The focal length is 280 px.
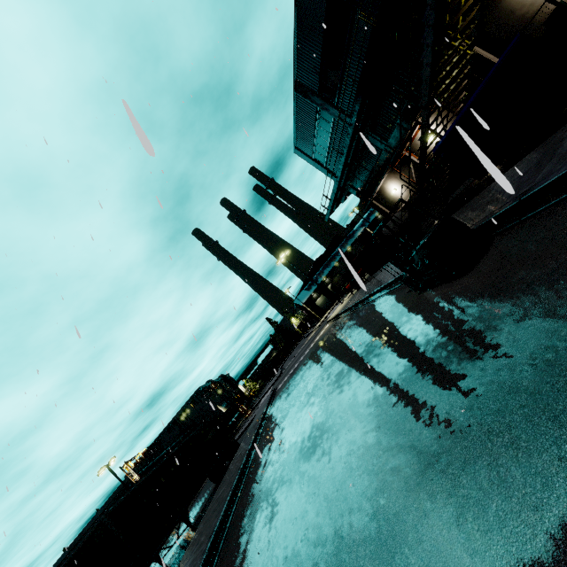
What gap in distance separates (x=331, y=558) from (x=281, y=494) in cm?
380

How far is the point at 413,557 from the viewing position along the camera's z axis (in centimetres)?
261

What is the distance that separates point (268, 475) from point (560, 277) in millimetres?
9483

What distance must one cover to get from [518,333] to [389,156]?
69.3ft

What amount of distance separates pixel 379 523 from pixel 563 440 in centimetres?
220

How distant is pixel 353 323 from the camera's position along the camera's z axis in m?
16.9

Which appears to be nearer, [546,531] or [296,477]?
[546,531]

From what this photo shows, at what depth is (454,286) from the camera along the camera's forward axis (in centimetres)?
655

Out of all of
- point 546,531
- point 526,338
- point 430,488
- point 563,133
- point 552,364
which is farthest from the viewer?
point 563,133

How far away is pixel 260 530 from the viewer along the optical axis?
649 centimetres

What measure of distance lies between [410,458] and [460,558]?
140 cm

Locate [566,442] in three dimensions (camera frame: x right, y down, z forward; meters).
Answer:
(2.15, 1.21, 2.16)

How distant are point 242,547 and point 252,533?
0.39 meters

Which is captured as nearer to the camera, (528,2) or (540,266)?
(540,266)

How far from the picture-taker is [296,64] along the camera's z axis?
2195 cm

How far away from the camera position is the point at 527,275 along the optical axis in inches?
166

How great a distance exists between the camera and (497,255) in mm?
5641

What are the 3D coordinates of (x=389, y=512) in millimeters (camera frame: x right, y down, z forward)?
(1228, 2657, 3289)

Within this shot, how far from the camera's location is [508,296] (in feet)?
14.0

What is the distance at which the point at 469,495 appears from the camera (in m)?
2.56

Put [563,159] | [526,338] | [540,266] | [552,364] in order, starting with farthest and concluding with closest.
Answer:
[563,159], [540,266], [526,338], [552,364]

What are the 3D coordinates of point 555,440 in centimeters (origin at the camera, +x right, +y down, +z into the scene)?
(215, 124, 224)

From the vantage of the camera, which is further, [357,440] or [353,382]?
[353,382]
